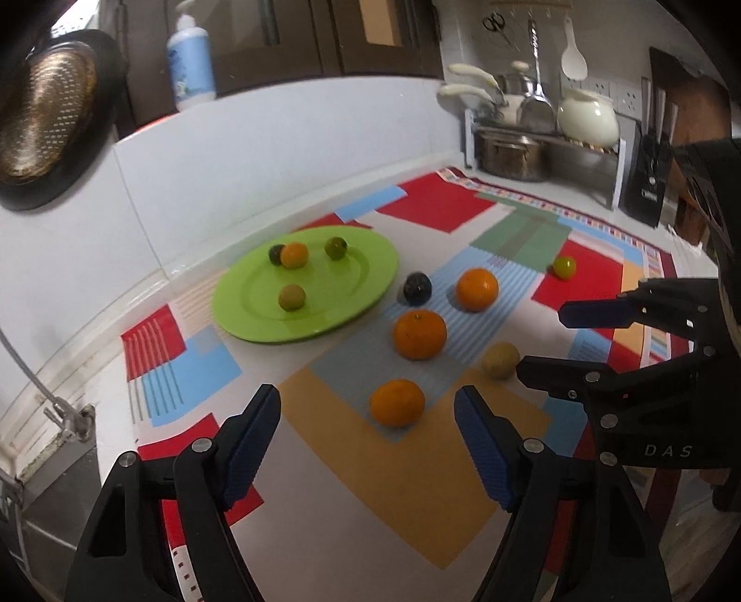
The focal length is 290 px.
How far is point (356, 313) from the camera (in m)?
0.25
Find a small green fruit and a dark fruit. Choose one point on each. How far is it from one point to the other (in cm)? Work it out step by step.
Small green fruit: at (564, 266), depth ≈ 26.0 cm
Dark fruit: at (417, 287), depth ≈ 25.6 cm
Gap across the image ≈ 17.7 cm
Depth gap = 26.0 - 25.6 = 0.4 cm
Straight-line distance = sqrt(gap across the image^2 + depth gap^2) = sqrt(17.7^2 + 0.4^2) = 17.7 cm
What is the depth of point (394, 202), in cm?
47.9
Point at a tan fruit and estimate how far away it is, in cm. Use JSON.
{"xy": [500, 360], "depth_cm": 18.5}
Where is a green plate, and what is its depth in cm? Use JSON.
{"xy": [371, 273], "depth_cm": 30.1}
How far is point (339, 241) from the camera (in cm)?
33.6
